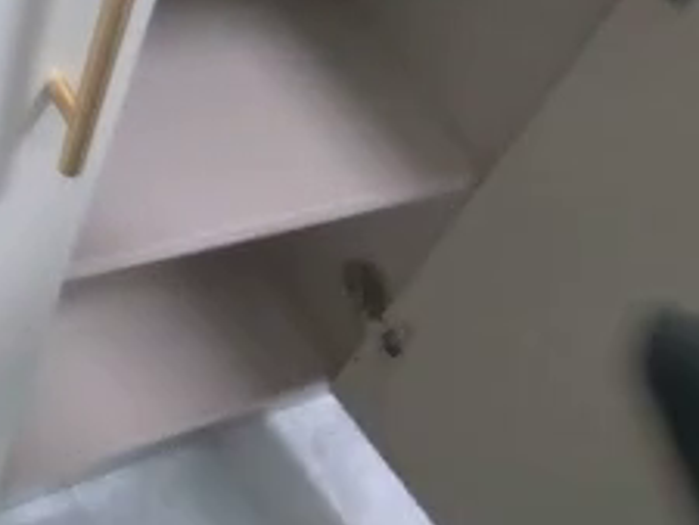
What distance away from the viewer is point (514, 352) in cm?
84.3

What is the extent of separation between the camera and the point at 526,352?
833 millimetres

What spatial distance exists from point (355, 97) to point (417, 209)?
0.414 ft

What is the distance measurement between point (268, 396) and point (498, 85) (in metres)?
0.345

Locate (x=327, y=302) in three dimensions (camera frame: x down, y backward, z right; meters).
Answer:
(0.040, -0.990, -0.022)

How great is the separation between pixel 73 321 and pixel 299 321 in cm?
23.5

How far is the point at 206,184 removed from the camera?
665 mm

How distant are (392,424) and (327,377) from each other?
0.081 m

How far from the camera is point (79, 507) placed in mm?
866

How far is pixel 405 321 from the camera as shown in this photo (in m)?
0.916

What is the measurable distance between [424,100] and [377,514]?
41.7 cm

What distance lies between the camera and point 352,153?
754 millimetres

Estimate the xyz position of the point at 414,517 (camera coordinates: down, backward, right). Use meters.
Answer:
(0.263, -1.043, 0.067)

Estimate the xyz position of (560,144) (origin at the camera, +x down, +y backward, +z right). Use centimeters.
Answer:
(-8.4, -78.6, 15.3)

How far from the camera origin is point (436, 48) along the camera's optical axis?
2.749 ft

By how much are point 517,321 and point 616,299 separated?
92 millimetres

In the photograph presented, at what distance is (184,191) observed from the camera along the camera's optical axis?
0.652 m

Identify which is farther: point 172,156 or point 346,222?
point 346,222

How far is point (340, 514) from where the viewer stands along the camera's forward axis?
3.249ft
